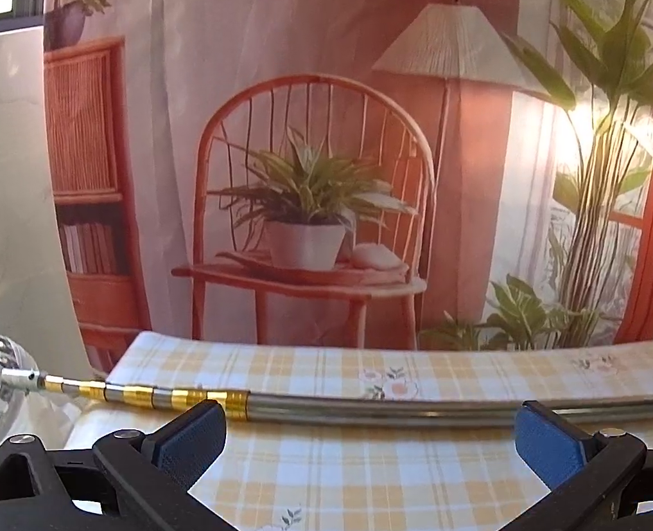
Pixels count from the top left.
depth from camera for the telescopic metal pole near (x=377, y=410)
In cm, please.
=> Approximately 43.2 centimetres
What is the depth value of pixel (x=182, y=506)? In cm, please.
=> Approximately 7.0 centimetres
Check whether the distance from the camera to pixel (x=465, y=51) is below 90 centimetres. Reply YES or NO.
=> YES
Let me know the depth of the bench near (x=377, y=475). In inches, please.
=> Approximately 15.1 inches
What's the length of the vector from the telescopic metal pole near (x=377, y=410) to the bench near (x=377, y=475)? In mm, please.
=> Approximately 66 millimetres
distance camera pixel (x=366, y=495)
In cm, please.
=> Approximately 36.4 centimetres
